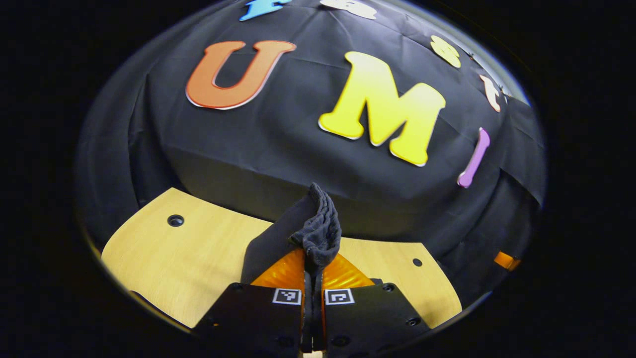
what depth is the surface at column 382, row 140 at
Answer in inches. -> 15.0 in.
what depth is the surface at column 393, row 264 at
Answer in inches. -> 17.0 in.
what depth is the surface at column 322, row 65 at
Answer in inches. -> 11.9 in.
